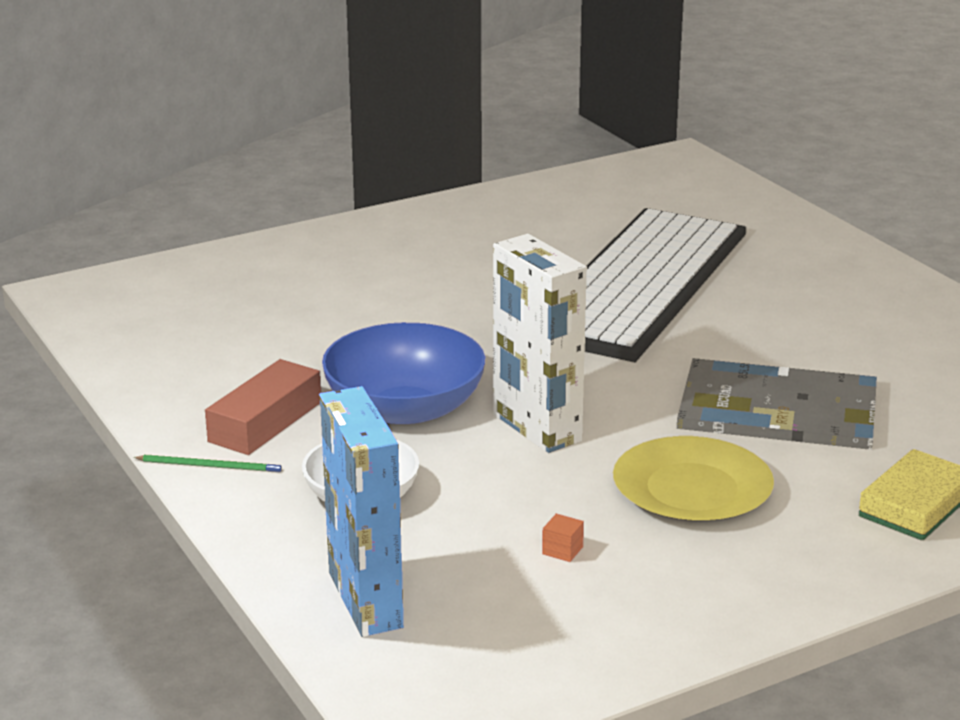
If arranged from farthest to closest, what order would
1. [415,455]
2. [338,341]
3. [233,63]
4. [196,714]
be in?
[233,63], [196,714], [338,341], [415,455]

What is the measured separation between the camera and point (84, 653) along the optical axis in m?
2.857

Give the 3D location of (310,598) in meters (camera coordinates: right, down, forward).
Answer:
(-0.140, 0.198, 1.491)

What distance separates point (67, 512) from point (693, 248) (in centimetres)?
156.8

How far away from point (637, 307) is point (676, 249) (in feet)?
0.526

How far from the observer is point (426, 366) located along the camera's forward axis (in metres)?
1.820

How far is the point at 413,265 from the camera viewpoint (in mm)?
2069

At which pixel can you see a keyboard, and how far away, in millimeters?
(650, 278), 1996 millimeters

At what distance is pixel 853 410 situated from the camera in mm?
1744

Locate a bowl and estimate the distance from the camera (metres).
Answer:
[407, 368], 1.821 metres

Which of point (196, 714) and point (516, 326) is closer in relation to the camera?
point (516, 326)

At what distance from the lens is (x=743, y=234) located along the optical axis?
6.980ft

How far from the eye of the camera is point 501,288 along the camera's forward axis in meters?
1.684

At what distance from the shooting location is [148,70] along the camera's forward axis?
4.468 meters

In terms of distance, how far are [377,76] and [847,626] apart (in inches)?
96.02

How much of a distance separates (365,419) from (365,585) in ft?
0.436

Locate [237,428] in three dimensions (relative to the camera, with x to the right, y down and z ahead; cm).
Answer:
(-22.7, 6.4, 168.6)

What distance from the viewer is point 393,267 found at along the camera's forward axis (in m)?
2.064
